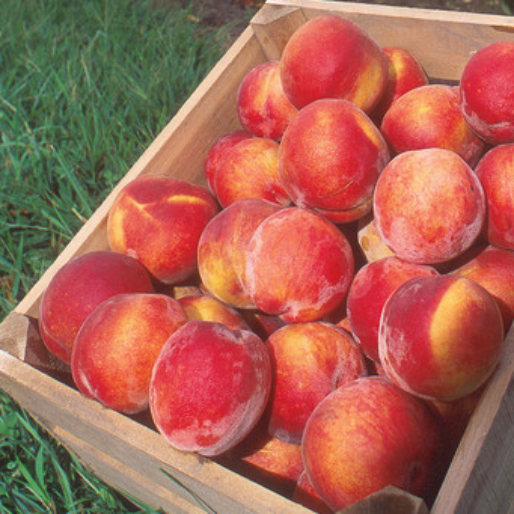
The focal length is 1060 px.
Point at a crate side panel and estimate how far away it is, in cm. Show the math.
Pixel: (171, 151)
Edges: (23, 311), (261, 48)
Span in pixels = √((261 - 23)² + (311 - 48)²) = 355 px
Actual span ≈ 25.7 cm
Depth = focal length × actual span / span in pixels = 1060 × 25.7 / 355 = 76.7 cm
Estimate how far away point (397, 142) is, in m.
0.684
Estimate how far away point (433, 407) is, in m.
0.590
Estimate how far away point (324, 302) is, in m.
0.633
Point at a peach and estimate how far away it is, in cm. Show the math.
Pixel: (371, 442)
Edges: (303, 454), (439, 430)
Span in pixels = √((439 - 303)² + (454 - 430)²) = 138 px
Actual span ≈ 7.3 cm
Depth = focal length × actual span / span in pixels = 1060 × 7.3 / 138 = 56.1 cm
